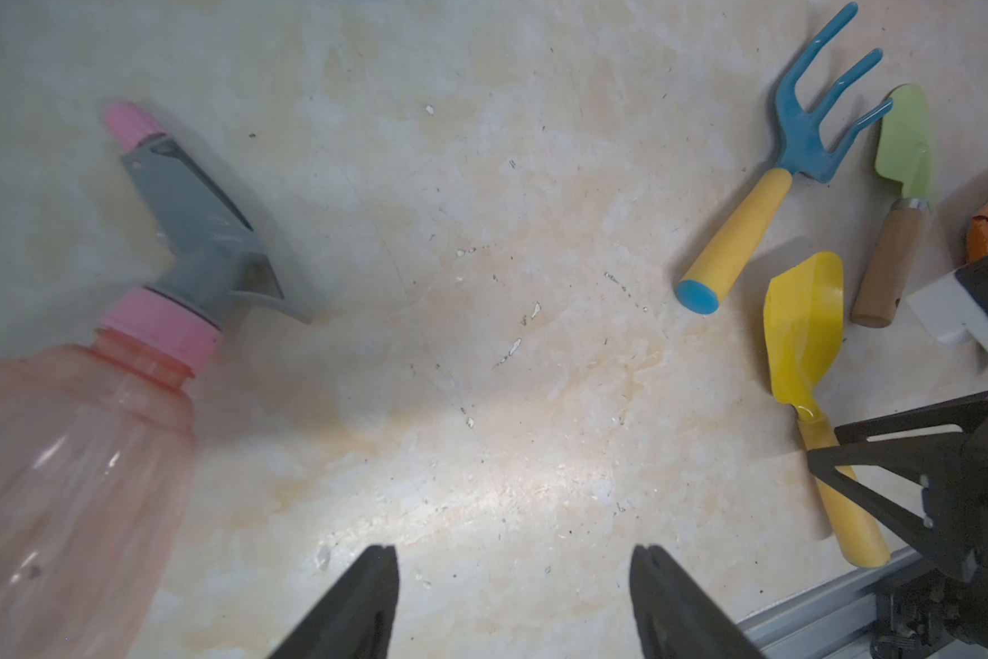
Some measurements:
Side offset from my fingertips to the spray bottle at 70,453? Answer: left by 125 millimetres
How much further along its pointing direction must the tool tip go to reach the level of the spray bottle at 70,453? Answer: 21 millimetres
Hand frame: the spray bottle at 70,453's up/down offset from the tool axis? Answer: up by 11 millimetres
